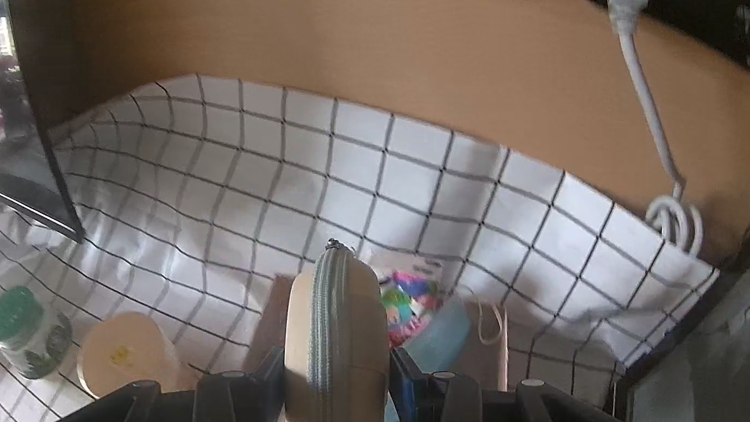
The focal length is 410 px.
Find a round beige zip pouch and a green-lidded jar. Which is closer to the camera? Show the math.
Round beige zip pouch: pixel (332, 362), depth ~ 10.9 cm
Green-lidded jar: pixel (28, 335), depth ~ 29.9 cm
Comparison: 10.9 < 29.9
Closer to the camera: round beige zip pouch
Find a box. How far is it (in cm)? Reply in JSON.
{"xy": [490, 346], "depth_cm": 27.8}
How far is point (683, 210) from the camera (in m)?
0.19
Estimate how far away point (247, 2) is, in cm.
26.6
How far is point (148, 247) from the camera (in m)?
0.41
